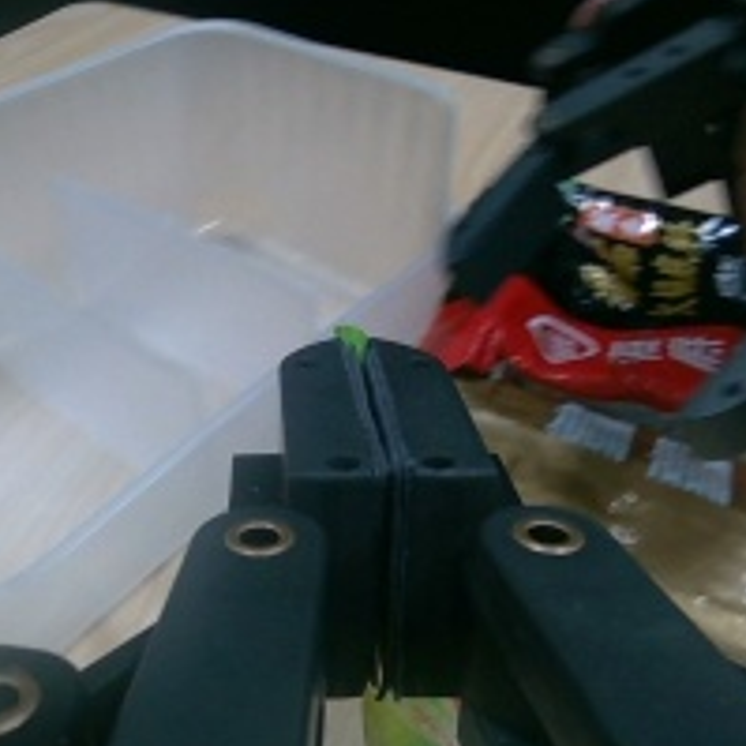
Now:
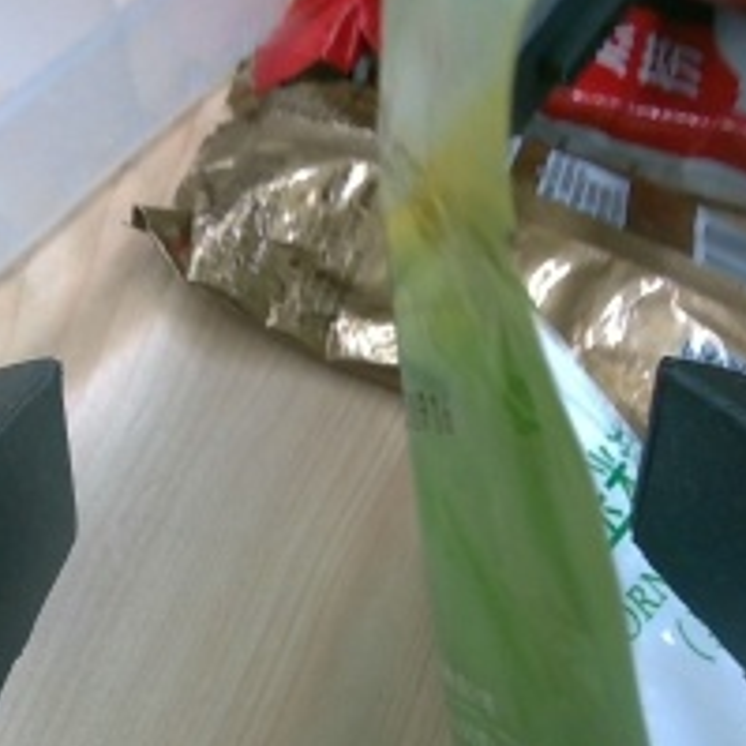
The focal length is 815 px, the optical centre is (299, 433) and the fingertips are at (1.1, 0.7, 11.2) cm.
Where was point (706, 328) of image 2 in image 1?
out of view
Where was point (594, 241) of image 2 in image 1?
[702, 515]
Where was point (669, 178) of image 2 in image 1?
out of view
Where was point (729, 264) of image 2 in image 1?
out of view
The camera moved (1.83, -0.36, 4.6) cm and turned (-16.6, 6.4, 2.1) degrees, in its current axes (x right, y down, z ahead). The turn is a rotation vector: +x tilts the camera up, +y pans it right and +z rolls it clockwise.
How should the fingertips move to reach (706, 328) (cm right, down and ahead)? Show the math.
Same point in image 1: out of view, so can't triangulate
Depth ≈ 20.3 cm
Right of the camera = (x - centre x) · depth / focal length = (706 - 299) · 20.3 / 815 = 10.1 cm
Down from the camera = (y - centre y) · depth / focal length = (328 - 433) · 20.3 / 815 = -2.6 cm
From the fingertips = (right, down, depth) - fingertips = (10.1, -2.6, 20.3) - (1.1, 0.7, 11.2) = (9.0, -3.3, 9.1) cm
If I closed now, would that point be between the fingertips? no
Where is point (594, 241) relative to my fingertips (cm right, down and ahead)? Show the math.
Same point in image 1: (702, 515)
Lens distortion: small, but the shift is too small to rely on once the turn is undone
Depth ≈ 21.4 cm
Right of the camera = (x - centre x) · depth / focal length = (594 - 299) · 21.4 / 815 = 7.7 cm
Down from the camera = (y - centre y) · depth / focal length = (241 - 433) · 21.4 / 815 = -5.0 cm
From the fingertips = (right, down, depth) - fingertips = (7.7, -5.0, 21.4) - (1.1, 0.7, 11.2) = (6.6, -5.7, 10.2) cm
If I closed now, would that point be between the fingertips? no
